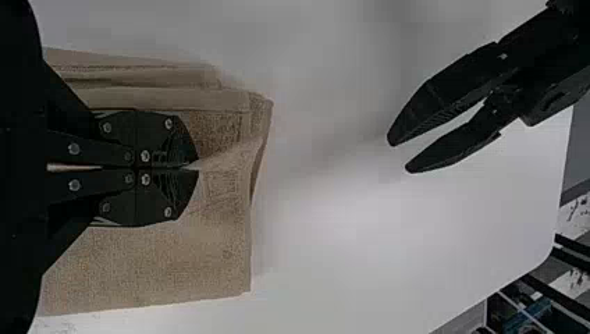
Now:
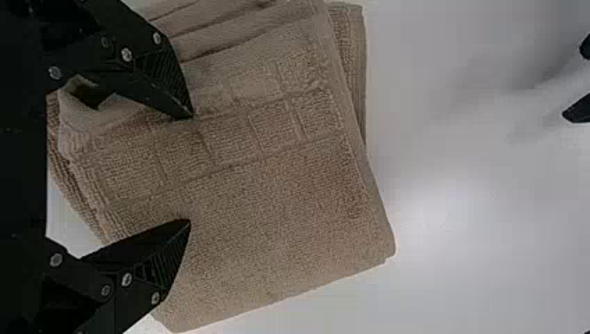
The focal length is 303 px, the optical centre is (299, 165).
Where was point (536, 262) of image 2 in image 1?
[403, 272]
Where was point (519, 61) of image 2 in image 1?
[372, 123]
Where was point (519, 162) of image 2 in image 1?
[380, 197]
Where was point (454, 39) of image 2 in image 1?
[313, 110]
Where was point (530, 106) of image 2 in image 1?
[385, 155]
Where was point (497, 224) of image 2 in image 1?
[366, 246]
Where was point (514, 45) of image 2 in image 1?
[365, 111]
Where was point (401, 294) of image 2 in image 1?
[287, 306]
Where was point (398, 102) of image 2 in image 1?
[269, 159]
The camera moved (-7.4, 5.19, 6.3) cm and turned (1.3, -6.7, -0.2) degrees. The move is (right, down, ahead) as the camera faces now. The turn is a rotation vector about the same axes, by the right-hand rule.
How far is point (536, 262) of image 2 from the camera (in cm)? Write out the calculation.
Same point in image 1: (403, 272)
Lens distortion: small
Corrected for the turn = (403, 272) rotated by (-1.3, 6.7, 0.2) degrees = (445, 286)
Parallax in x = 445 - 536 = -91 px
Pixels from centre = 445 - 299 = 146 px
Depth = (focal length * move right - pixels from centre * move ahead) / parallax = (303 * (-7.4) - 146 * 6.3) / (-91) = (-2242.2 - 919.8) / (-91) = -3162 / (-91) = 34.7 cm
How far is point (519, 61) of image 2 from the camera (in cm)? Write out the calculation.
Same point in image 1: (372, 123)
Lens distortion: small
Corrected for the turn = (372, 123) rotated by (-1.3, 6.7, 0.2) degrees = (411, 129)
Parallax in x = 411 - 519 = -108 px
Pixels from centre = 411 - 299 = 112 px
Depth = (focal length * move right - pixels from centre * move ahead) / parallax = (303 * (-7.4) - 112 * 6.3) / (-108) = (-2242.2 - 705.6) / (-108) = -2947.8 / (-108) = 27.3 cm
